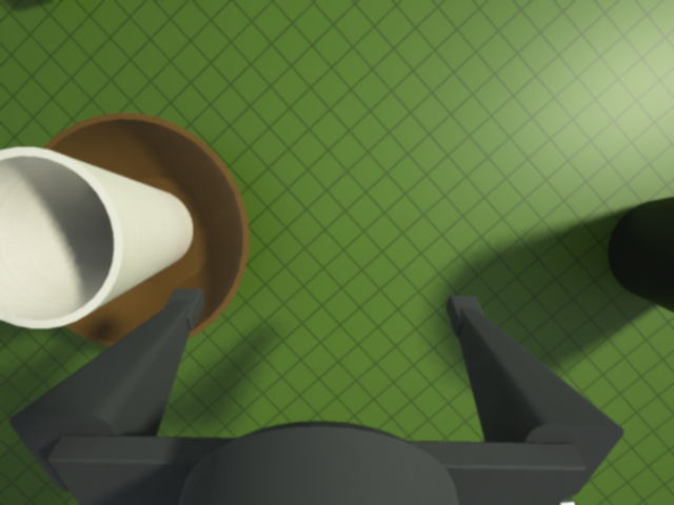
The camera depth at pixel (x=502, y=97) is 222mm.
The distance from the camera to the bowl at (x=196, y=188) is 225mm.
The straight-line distance between the bowl at (x=196, y=188) and the cup at (x=78, y=236) is 64mm.
Pixel (x=602, y=329) lies at a distance from pixel (x=373, y=42) of about 219mm.
Measured from the camera, the cup at (x=78, y=236) is 195mm away.
Pixel (x=55, y=57) sits 224mm from the camera.
